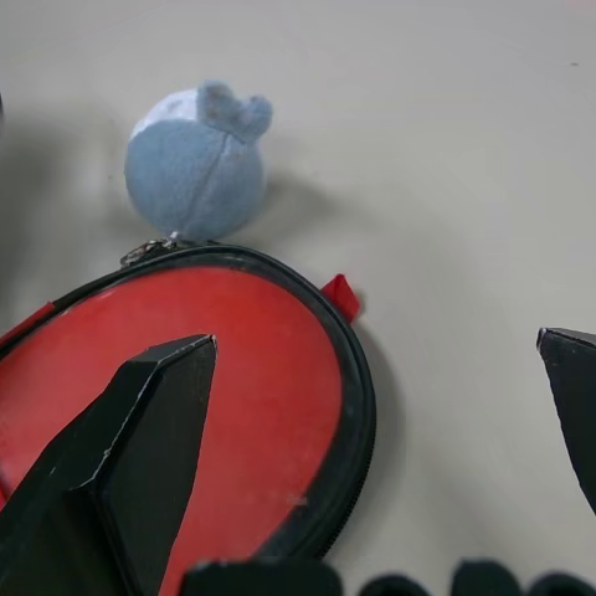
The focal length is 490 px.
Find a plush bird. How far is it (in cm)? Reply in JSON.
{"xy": [193, 160], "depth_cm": 25.4}
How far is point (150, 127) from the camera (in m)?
0.26
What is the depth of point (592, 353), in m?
0.08
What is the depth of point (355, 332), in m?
0.24
